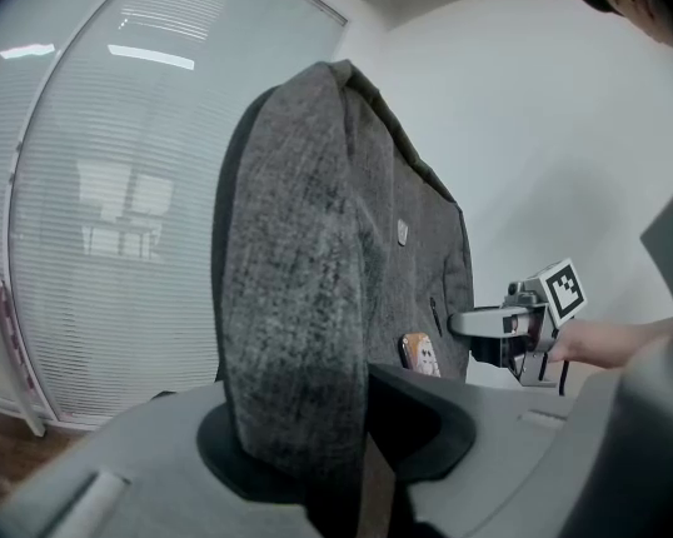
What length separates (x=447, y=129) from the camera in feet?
1.830

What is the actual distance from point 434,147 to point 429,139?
4.5 cm

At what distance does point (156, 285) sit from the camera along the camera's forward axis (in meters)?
0.223

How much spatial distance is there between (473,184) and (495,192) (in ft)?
0.249

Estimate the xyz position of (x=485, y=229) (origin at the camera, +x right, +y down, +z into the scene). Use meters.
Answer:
(0.441, -0.120, 0.472)

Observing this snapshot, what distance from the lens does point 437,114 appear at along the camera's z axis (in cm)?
58.3

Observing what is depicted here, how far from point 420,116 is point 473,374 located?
3.158 feet

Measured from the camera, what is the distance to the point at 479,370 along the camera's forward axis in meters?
0.431

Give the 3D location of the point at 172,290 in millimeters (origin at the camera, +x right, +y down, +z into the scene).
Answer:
(-254, 32, 236)

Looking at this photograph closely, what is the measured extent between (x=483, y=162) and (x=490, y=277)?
0.368 m

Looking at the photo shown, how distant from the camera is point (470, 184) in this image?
1.659ft

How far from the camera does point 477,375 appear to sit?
43.1 cm

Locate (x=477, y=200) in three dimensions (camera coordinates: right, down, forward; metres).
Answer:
(0.434, -0.213, 0.492)

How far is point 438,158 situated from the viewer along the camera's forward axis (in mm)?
585

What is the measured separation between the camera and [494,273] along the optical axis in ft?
1.464

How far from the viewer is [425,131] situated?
0.618 metres
